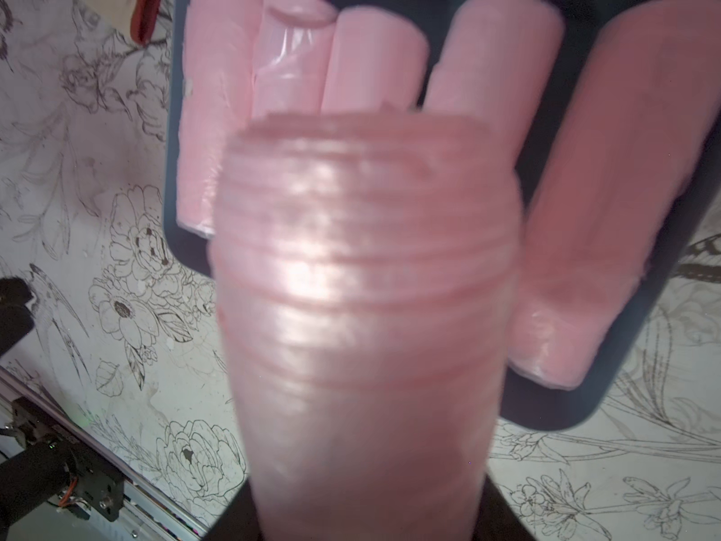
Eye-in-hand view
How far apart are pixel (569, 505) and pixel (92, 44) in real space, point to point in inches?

19.0

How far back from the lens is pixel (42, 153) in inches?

12.2

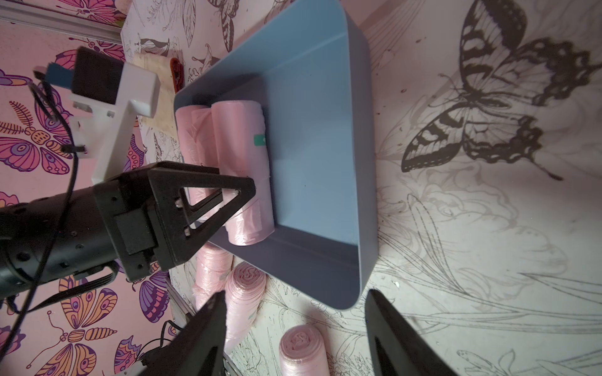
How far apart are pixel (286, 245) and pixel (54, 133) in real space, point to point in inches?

27.9

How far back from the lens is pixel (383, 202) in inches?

6.0

